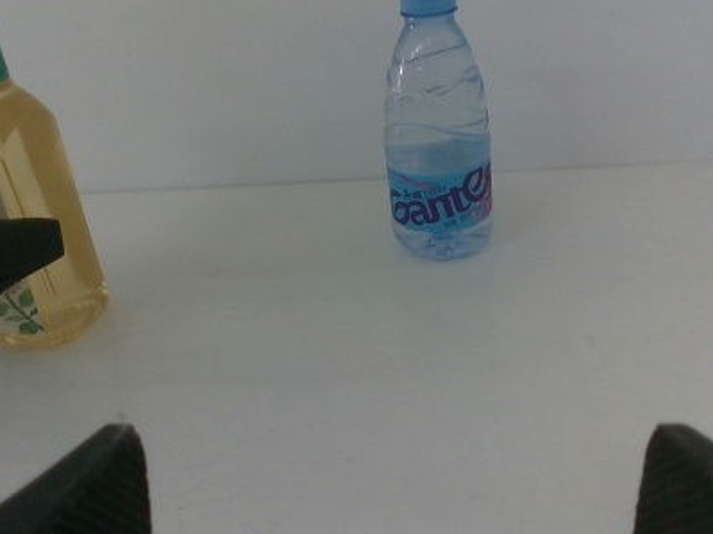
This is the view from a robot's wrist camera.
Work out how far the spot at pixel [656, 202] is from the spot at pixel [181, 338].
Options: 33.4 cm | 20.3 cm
33.4 cm
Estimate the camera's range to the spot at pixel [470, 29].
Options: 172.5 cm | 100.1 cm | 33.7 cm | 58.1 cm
58.1 cm
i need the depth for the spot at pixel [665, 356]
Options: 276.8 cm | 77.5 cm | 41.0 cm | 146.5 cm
41.0 cm
